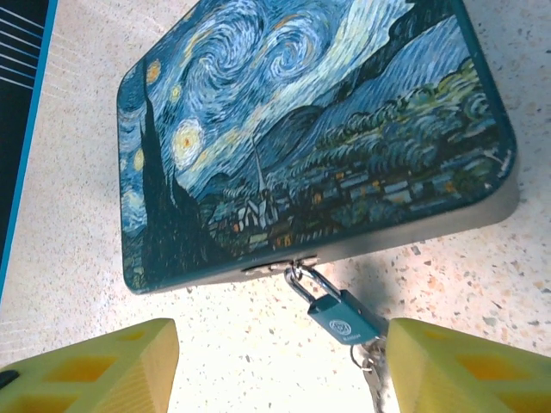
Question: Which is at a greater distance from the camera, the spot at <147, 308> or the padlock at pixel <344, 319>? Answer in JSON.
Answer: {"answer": "spot at <147, 308>"}

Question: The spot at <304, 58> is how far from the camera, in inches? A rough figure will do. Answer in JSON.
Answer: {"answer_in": 5}

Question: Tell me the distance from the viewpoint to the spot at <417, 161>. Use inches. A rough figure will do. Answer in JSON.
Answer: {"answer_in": 3}

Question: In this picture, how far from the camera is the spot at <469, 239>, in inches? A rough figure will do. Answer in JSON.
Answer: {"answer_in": 6}

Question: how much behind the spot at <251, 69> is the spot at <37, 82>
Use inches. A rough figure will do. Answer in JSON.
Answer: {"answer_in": 18}

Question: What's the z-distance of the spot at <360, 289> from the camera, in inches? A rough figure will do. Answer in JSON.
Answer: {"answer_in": 7}

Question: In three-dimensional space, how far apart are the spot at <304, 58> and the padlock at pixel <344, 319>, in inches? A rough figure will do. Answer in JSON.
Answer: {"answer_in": 4}

